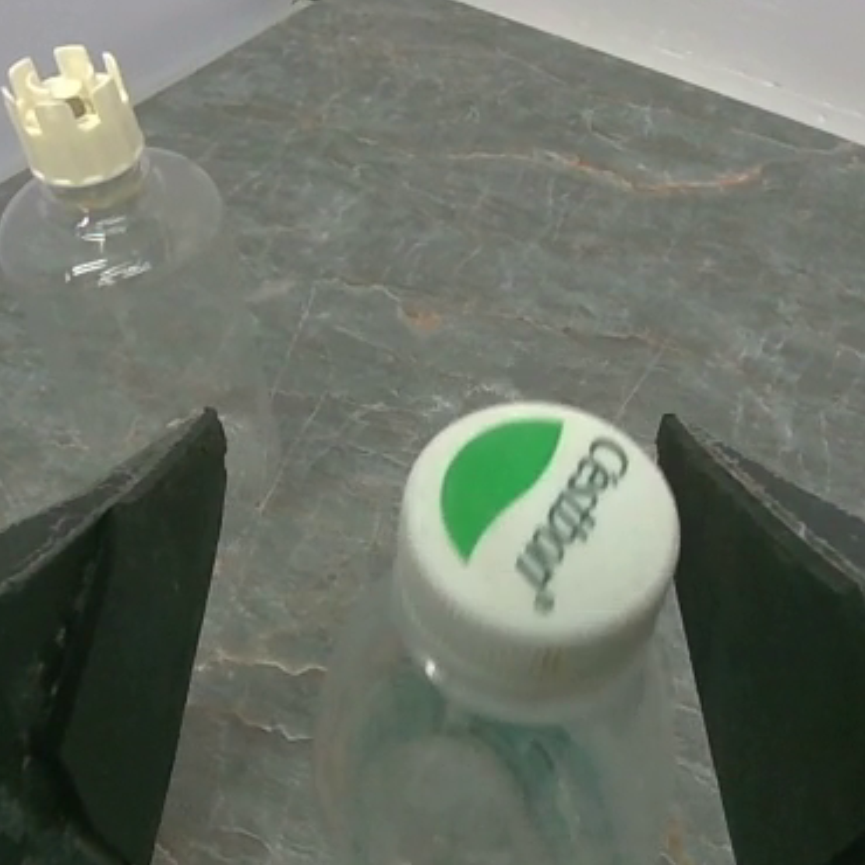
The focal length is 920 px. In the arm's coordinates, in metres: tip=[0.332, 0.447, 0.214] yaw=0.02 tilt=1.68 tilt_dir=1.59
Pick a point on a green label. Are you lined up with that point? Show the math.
Green label: at (508, 457)
Spot straight below the gripper: (449, 839)
Error right in the image ~ 0.009 m
Error up in the image ~ -0.018 m, ignoring height (the point only appears above the landing spot because of the viewpoint)
Image right, in the arm's axes = (cos(yaw), sin(yaw)) = (cos(0.02), sin(0.02)) = (1.000, 0.020)
Image up, in the arm's axes = (-sin(yaw), cos(yaw)) = (-0.020, 1.000)
Move = error right * image right + error up * image up = 0.009 * (1.000, 0.020) + (-0.018) * (-0.020, 1.000) = (0.009, -0.018) m
Target = tip + move = (0.332, 0.447) + (0.009, -0.018) = (0.341, 0.429) m
Distance to move = sqrt(0.009**2 + (-0.018)**2) = 0.02012 m
Lined up (within 0.02 m)? 0.02012 >= 0.02, so no
